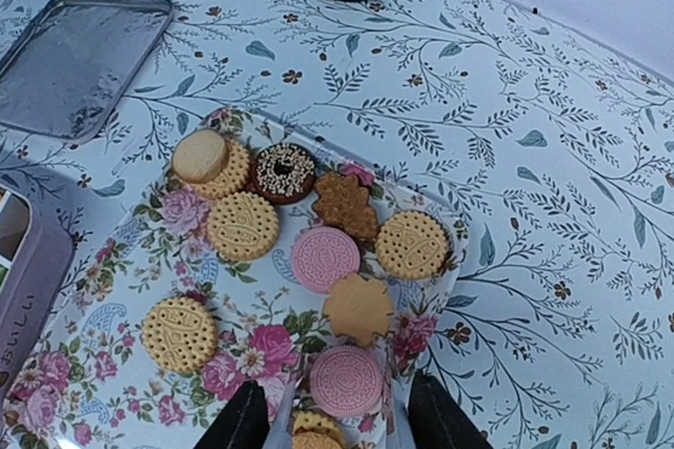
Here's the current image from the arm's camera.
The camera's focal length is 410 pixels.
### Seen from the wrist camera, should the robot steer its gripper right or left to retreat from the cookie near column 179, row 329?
right

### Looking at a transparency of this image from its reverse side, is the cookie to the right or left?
right

